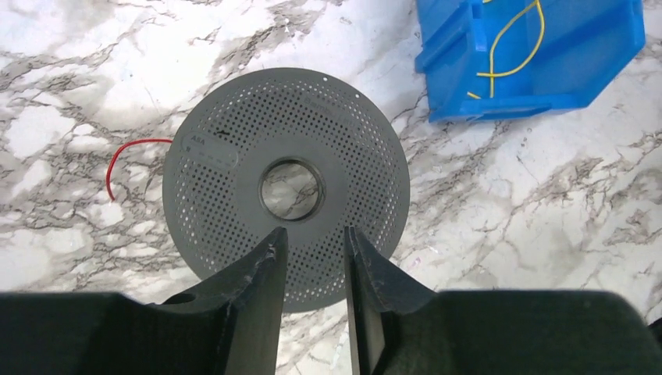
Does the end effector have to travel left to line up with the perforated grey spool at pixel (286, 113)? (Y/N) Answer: Y
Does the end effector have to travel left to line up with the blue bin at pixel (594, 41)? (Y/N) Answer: N
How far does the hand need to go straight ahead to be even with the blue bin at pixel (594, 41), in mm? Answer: approx. 215 millimetres
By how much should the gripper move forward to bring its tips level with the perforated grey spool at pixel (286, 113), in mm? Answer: approx. 142 millimetres
